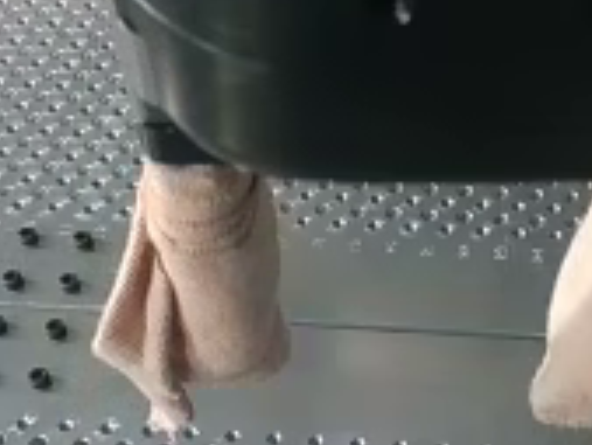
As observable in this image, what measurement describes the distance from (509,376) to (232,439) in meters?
0.139

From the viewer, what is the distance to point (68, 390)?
524mm

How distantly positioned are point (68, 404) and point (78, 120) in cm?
20.2

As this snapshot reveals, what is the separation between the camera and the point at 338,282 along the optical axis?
1.845 feet

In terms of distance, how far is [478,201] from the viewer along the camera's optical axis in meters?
0.598

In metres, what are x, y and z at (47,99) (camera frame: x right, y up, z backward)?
(-0.151, 0.074, -0.667)

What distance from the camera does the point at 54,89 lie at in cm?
67.4

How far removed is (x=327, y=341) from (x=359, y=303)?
30mm

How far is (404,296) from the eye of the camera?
1.820ft

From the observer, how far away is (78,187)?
617 mm

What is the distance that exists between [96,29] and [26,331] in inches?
9.55

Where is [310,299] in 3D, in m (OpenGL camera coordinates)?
(0.007, -0.040, -0.556)

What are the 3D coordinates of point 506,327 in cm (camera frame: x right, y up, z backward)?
(10.8, -5.4, -53.8)

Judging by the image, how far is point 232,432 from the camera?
505 millimetres

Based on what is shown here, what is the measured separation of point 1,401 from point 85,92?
22.4cm

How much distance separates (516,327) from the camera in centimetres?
53.8

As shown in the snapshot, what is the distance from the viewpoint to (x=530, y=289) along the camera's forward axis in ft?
1.820
